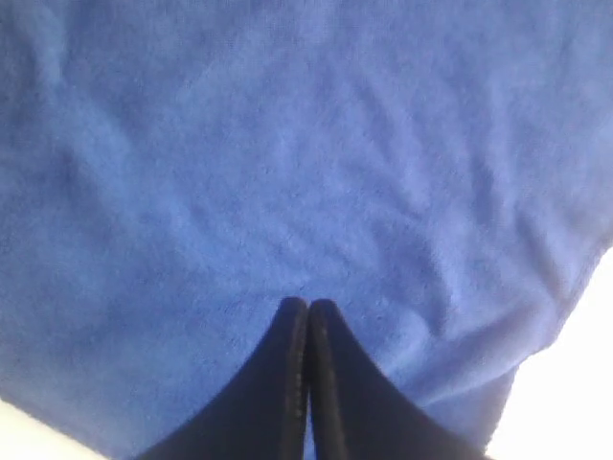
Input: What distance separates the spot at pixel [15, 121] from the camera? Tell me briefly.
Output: Estimated at 14.2 centimeters.
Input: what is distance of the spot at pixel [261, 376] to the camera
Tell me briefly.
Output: 8.1 centimeters, roughly.
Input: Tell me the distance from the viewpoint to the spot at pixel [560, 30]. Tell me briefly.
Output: 16.4 centimeters or so.
